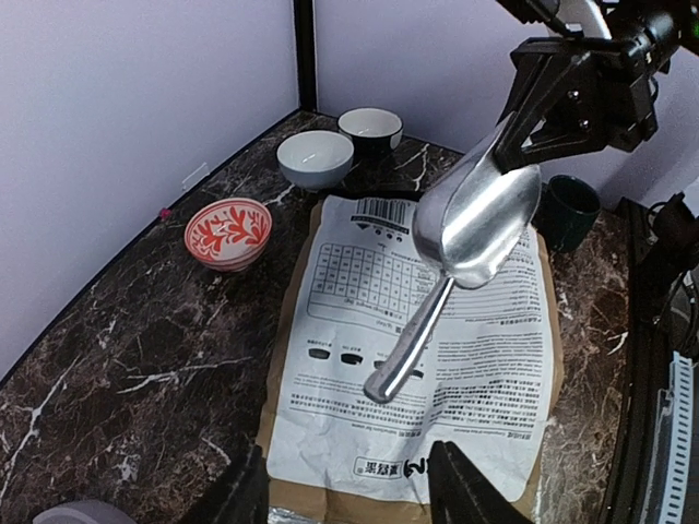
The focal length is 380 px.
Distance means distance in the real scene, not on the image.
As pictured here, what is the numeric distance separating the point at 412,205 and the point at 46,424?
1.669 ft

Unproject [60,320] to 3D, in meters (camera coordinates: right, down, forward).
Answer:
(-0.399, 0.081, 0.428)

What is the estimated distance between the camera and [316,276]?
1.076ft

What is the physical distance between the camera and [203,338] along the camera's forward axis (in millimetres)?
417

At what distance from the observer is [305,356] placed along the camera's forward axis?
30.0 cm

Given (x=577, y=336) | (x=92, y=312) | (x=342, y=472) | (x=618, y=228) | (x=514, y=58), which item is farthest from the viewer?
(x=618, y=228)

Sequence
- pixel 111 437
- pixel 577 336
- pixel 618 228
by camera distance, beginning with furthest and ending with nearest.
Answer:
pixel 618 228, pixel 577 336, pixel 111 437

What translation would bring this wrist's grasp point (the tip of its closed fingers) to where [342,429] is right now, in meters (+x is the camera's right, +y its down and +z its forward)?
(-0.001, 0.078, 0.186)

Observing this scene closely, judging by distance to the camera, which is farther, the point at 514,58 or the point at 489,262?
the point at 514,58

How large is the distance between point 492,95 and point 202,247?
22.48 inches

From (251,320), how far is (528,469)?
1.098 feet

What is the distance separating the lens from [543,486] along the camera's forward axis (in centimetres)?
29.4

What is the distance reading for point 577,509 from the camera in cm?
27.1

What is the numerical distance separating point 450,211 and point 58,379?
0.49 metres

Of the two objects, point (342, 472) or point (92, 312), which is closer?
point (342, 472)

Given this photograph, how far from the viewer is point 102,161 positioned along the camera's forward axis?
448mm

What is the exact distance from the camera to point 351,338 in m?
0.30

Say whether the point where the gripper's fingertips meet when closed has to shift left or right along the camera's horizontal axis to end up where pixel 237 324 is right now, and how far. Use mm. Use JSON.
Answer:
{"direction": "left", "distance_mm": 125}

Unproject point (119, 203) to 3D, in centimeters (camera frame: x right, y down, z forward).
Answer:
(-33.9, -9.2, 50.4)

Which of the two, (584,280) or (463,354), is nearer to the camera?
(463,354)

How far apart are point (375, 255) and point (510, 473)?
22.8 cm

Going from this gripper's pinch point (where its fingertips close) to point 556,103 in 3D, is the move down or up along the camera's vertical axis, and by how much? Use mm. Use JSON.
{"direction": "up", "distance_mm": 153}

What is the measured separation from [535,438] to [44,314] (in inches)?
24.29

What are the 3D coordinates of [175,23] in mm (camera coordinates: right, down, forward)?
(-252, -366, 452)

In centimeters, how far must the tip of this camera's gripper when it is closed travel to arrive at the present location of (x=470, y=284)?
11.2

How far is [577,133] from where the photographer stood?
0.641 ft

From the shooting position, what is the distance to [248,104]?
68.1 centimetres
